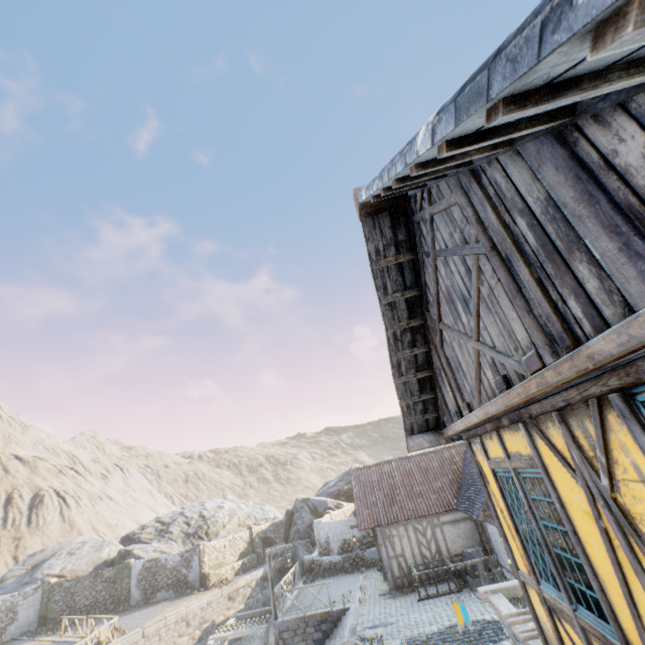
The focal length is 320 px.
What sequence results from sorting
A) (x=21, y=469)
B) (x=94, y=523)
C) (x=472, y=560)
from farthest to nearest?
(x=21, y=469)
(x=94, y=523)
(x=472, y=560)

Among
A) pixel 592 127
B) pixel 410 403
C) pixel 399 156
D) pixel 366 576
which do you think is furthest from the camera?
pixel 366 576

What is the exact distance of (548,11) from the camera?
0.70 m

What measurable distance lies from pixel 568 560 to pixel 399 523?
16923 millimetres

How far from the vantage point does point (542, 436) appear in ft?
9.62

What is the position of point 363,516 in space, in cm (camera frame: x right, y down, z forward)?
(231, 1096, 1822)

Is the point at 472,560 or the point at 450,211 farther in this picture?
the point at 472,560

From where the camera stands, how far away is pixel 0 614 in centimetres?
2514

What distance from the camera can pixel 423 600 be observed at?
14.6 meters

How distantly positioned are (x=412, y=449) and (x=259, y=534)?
113 ft

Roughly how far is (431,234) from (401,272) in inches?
40.7

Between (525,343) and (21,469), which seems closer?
(525,343)

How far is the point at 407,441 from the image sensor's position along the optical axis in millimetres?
5941

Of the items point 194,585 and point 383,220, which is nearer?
point 383,220

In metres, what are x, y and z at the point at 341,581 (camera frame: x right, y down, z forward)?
(1.17, 16.18, 20.19)

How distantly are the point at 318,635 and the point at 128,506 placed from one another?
67859 millimetres

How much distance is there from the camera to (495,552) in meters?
15.2

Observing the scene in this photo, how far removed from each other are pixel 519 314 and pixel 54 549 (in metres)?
47.7

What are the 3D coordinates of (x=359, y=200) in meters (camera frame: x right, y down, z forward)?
(0.46, -1.52, 4.02)

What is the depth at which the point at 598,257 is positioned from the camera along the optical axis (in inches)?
59.6

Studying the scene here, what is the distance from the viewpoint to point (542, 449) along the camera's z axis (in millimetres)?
3045

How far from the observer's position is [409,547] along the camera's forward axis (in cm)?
1703

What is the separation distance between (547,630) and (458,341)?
12.7 ft
